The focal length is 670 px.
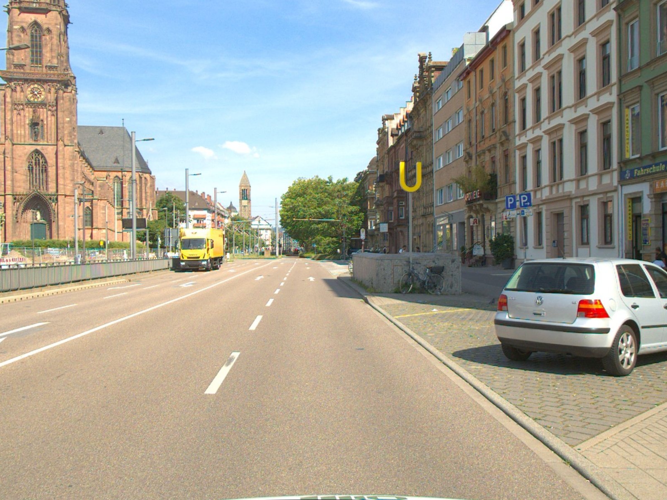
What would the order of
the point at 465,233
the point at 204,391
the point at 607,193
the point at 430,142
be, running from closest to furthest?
1. the point at 204,391
2. the point at 607,193
3. the point at 465,233
4. the point at 430,142

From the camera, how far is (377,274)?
2406cm

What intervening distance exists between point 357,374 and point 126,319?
780 centimetres

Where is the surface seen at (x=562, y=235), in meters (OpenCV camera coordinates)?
(12.37, -0.74, 36.62)

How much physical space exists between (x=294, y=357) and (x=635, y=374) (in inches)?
173

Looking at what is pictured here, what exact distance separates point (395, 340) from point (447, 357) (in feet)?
6.95

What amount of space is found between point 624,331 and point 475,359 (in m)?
1.97

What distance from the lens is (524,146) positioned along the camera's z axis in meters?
41.9

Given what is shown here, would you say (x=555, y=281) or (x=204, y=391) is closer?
(x=204, y=391)

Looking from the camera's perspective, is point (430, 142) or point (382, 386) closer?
point (382, 386)

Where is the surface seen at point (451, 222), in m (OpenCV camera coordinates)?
(10.85, -2.44, 62.21)

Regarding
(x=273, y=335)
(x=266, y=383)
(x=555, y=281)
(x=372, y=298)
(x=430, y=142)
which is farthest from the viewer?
(x=430, y=142)

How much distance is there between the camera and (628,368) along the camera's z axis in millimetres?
8477

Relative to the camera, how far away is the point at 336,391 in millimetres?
7398

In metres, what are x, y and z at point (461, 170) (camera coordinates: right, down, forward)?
(11.00, -6.55, 58.10)

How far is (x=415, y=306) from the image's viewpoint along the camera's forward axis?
18.7 m

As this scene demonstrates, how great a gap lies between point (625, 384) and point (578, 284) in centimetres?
241

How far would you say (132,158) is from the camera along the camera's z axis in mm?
43108

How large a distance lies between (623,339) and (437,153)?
60350 millimetres

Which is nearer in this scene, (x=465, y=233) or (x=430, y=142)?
(x=465, y=233)

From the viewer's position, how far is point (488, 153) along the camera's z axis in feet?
163

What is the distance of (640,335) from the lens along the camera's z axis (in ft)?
29.1

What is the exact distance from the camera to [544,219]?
3879 cm
